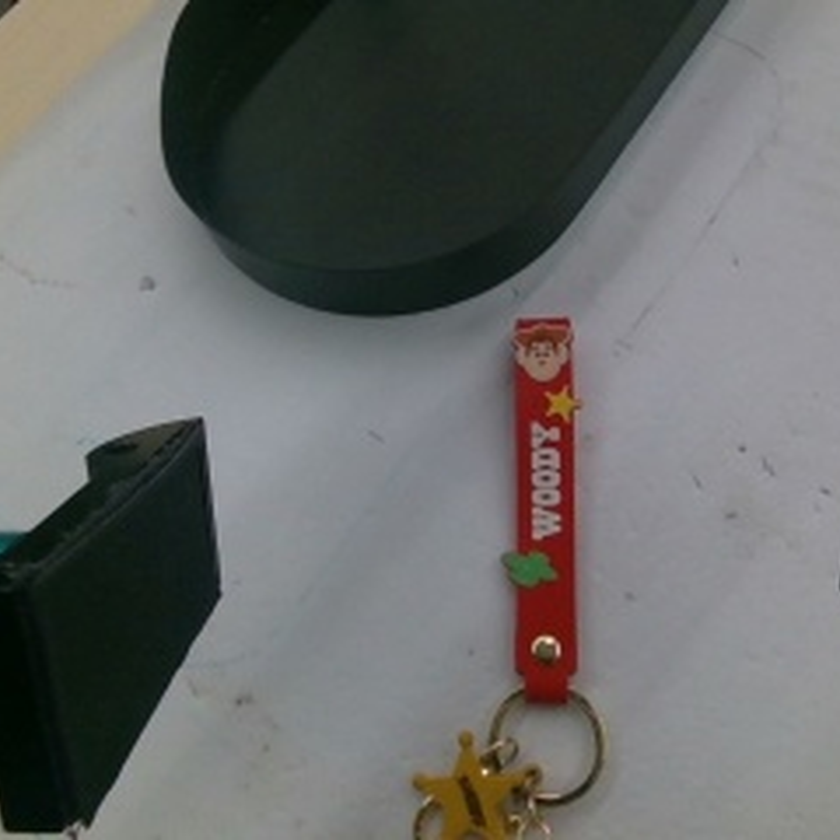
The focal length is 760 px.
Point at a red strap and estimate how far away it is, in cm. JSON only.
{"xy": [540, 565], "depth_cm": 20.7}
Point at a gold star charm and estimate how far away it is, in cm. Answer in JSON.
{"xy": [474, 792], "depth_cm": 18.9}
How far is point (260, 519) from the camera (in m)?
0.226
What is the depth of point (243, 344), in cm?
24.9
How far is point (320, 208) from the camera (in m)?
0.263
